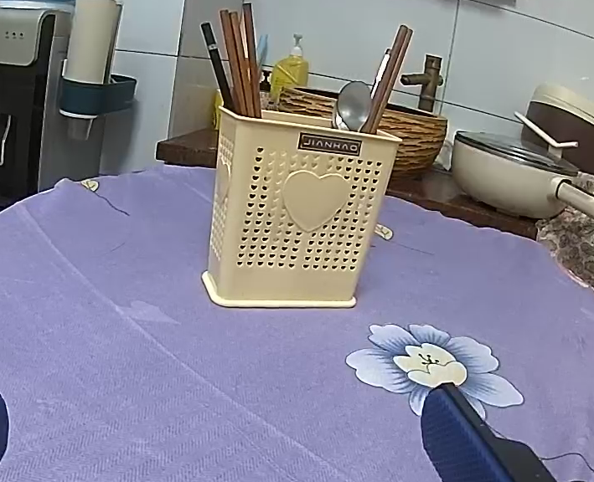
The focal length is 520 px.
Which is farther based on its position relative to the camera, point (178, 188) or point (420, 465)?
point (178, 188)

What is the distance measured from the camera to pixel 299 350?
1.228 feet

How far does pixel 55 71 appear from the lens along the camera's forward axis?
845 mm

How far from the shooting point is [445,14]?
1273mm

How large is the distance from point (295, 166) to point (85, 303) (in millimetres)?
191

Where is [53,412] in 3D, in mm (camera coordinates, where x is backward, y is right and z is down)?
(-250, -132, 97)

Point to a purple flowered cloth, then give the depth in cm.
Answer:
(213,387), 31.1 cm

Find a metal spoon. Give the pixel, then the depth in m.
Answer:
[353, 106], 0.455 m

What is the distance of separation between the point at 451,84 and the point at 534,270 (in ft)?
2.783

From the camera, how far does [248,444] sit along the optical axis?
268 millimetres

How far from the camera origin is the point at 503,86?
1.301m

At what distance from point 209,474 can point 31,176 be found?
2.704 feet

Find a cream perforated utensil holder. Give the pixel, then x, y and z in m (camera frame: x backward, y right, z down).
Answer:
(292, 211), at (-0.403, -0.003, -0.023)

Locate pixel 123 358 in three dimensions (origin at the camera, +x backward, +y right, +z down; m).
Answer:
(-0.315, -0.111, 0.077)

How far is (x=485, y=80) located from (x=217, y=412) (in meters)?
1.285

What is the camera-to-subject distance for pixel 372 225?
17.15 inches

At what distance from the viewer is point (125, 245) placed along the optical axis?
1.582 ft

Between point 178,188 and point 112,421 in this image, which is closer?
point 112,421

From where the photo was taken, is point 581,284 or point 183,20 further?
point 183,20

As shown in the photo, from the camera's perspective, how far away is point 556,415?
0.336 meters
